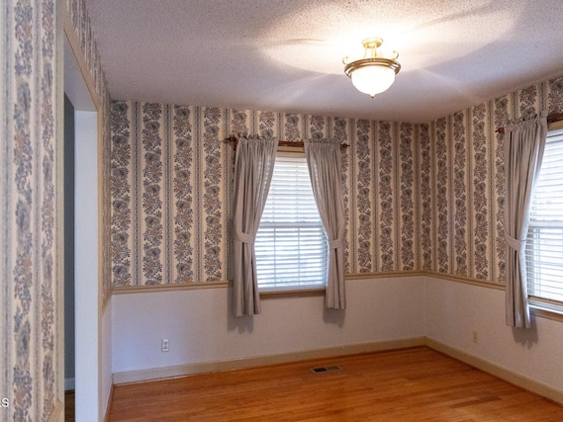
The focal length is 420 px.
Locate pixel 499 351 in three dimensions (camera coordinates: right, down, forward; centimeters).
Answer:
(203, 131, 384)

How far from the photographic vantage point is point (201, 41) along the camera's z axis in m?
2.63

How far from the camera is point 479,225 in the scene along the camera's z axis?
4080mm

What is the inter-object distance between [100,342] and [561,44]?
355 cm

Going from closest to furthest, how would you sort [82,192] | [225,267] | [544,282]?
[82,192], [544,282], [225,267]

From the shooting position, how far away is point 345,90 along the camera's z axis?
12.0ft

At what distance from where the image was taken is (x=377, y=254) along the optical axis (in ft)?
15.6

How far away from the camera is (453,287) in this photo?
4.43 metres

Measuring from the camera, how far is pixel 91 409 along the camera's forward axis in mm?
2592

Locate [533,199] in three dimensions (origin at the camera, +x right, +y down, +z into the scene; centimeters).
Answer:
(214, -10, 347)

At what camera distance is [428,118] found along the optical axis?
4647mm

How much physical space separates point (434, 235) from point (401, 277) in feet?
2.03

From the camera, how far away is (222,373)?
4.08 metres

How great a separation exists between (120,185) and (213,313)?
4.99ft

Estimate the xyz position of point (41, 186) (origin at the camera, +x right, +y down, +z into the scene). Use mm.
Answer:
(-647, -67, 1139)

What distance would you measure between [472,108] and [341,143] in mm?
1367

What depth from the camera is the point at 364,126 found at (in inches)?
186

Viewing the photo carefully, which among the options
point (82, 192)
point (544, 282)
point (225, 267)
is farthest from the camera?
point (225, 267)

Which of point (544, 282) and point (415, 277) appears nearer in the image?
point (544, 282)

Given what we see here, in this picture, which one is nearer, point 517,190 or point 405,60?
point 405,60

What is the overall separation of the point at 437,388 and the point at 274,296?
1.74 metres

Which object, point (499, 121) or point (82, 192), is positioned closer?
point (82, 192)

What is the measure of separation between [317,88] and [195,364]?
9.32 ft
